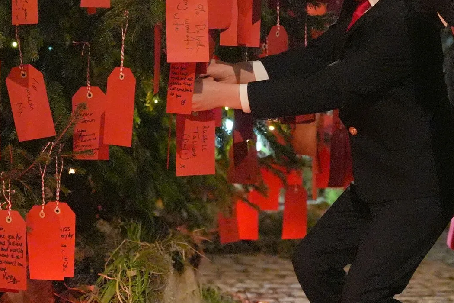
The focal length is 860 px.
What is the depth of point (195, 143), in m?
2.574
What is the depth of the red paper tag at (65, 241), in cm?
244.7
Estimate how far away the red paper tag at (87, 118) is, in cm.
251.6
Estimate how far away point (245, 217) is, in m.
3.334
